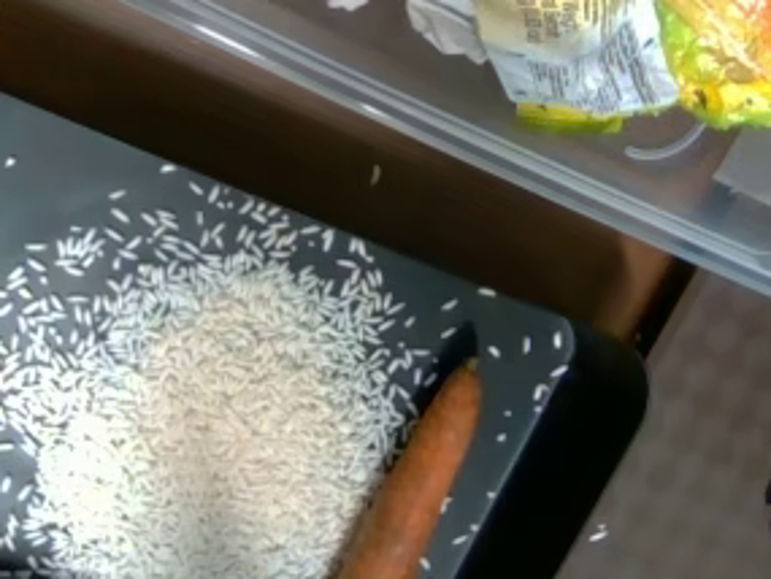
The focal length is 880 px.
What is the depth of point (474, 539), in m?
0.340
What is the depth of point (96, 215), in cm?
28.4
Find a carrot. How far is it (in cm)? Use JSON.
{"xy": [393, 534], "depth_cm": 31.1}
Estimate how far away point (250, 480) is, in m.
0.315
